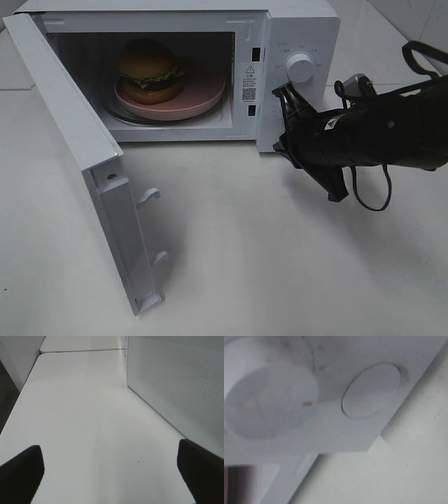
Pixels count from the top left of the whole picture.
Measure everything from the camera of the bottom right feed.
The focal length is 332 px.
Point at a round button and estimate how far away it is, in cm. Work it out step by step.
Location: (372, 389)
Endpoints: (347, 415), (396, 366)
Size in the image = √((396 - 347)² + (415 - 366)²) = 69 px
Actual size ≈ 3.4 cm
Depth = focal length · actual size / size in the image = 332 · 3.4 / 69 = 16.4 cm
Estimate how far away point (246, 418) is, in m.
0.12
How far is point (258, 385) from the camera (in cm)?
11.2
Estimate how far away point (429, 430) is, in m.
0.20
